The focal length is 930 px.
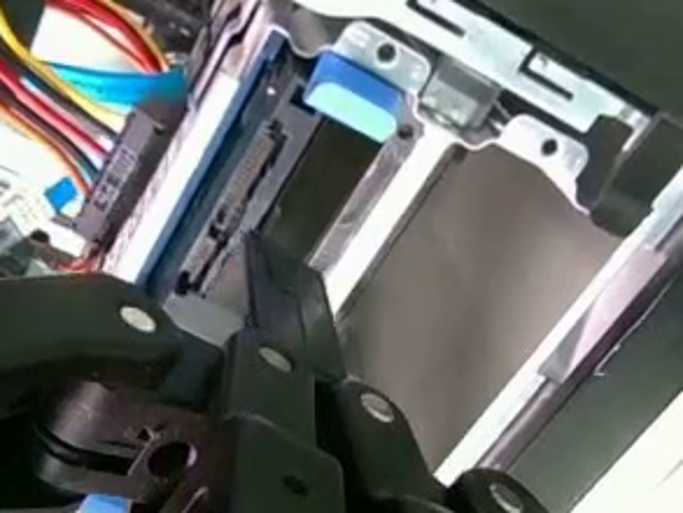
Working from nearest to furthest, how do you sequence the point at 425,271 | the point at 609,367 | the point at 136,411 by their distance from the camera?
the point at 136,411 → the point at 609,367 → the point at 425,271

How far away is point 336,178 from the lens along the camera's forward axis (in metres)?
0.18

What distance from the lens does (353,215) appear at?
0.19 metres

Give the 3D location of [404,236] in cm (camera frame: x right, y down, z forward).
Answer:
(2.2, -0.7, 34.7)

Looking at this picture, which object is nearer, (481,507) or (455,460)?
(481,507)

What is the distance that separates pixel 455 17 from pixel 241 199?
5.4 cm

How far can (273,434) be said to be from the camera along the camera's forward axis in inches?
3.84

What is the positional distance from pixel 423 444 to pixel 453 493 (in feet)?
0.47

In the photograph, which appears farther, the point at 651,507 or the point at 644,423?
the point at 651,507

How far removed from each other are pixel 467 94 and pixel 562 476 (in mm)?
80

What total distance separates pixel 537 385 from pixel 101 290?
0.11 metres

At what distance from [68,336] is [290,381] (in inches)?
1.24

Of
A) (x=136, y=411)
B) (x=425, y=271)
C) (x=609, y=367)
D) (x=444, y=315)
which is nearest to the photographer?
(x=136, y=411)

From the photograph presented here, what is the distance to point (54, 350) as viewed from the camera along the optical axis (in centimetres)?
9.6

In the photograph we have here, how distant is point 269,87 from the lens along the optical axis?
181 millimetres

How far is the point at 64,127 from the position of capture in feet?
0.58

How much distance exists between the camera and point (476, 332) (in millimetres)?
259

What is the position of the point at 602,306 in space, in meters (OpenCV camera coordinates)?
(0.050, 0.010, 0.187)

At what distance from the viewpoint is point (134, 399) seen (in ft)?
0.35

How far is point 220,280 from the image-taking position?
179 mm

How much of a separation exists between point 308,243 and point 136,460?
3.41 inches

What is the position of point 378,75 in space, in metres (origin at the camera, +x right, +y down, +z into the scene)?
(0.006, -0.032, 0.170)

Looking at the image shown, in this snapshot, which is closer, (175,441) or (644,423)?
(175,441)
